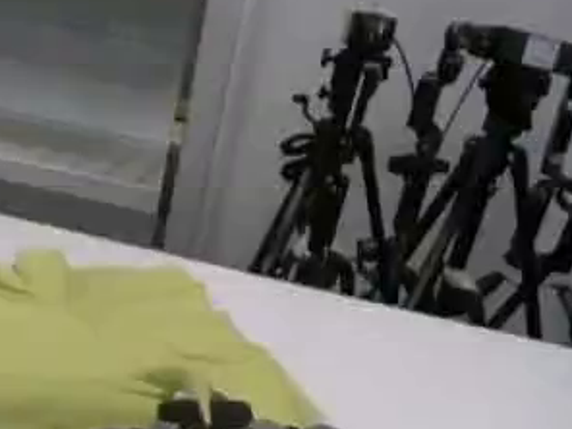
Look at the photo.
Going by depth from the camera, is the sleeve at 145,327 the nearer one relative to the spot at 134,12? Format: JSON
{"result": true}
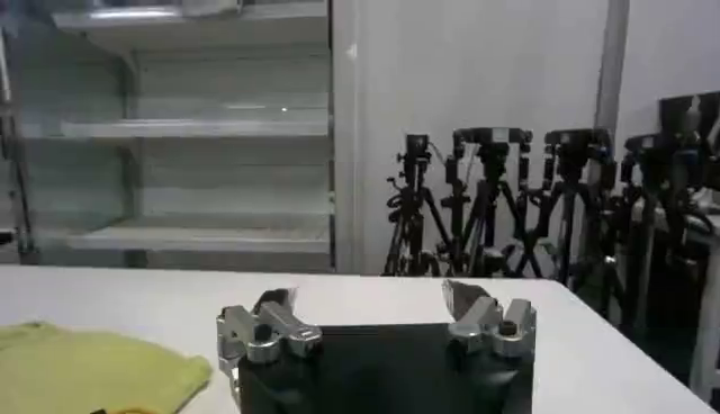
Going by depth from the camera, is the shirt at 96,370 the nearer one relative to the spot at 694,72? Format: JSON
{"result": true}
